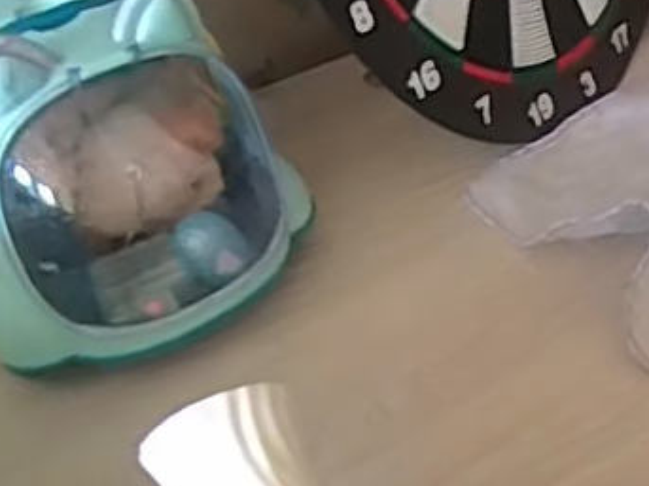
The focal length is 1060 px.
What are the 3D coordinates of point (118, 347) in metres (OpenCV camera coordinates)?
(-0.105, 0.056, 0.589)

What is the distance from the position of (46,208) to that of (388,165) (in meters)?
0.249

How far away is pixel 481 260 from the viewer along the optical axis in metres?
0.649

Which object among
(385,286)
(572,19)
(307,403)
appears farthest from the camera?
(572,19)

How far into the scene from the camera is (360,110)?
2.568 feet

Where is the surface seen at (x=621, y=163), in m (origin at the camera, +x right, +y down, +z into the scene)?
(0.200, -0.055, 0.698)

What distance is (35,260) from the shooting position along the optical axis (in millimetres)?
563

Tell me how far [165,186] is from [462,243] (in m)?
0.184

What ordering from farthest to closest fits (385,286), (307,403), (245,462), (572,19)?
(572,19) > (385,286) > (307,403) > (245,462)

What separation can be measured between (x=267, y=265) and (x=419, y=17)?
0.569 ft

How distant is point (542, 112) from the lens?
721mm

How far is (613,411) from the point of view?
21.66 inches

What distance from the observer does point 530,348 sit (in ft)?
1.936

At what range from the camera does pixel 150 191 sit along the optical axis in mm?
592

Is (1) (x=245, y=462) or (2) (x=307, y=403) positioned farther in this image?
(2) (x=307, y=403)

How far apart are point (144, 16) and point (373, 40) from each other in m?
0.131

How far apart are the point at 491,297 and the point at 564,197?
0.102 meters

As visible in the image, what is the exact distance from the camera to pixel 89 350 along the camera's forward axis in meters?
0.588

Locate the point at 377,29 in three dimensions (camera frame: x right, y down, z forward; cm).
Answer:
(3.2, -12.1, 61.6)

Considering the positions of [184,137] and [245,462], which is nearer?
[245,462]

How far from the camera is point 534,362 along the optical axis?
58.4cm

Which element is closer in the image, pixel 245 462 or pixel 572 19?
pixel 245 462

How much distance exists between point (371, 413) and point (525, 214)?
0.598 ft
